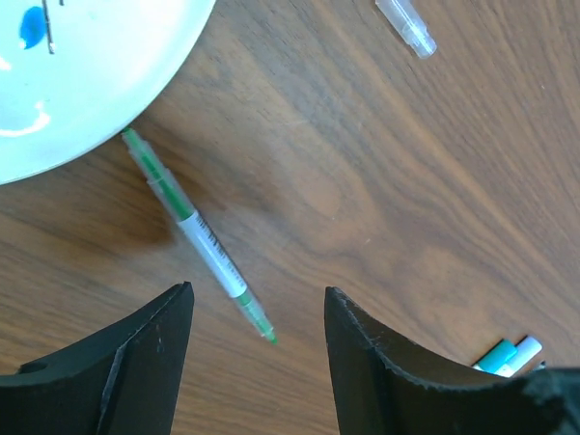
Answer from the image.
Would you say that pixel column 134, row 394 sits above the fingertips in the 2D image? No.
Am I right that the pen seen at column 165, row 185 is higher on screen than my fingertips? Yes.
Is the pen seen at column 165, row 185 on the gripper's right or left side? Left.
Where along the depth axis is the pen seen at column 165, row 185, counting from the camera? ~5.8 in.
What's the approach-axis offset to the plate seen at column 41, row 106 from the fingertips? ~1.2 in.
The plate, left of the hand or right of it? Left.
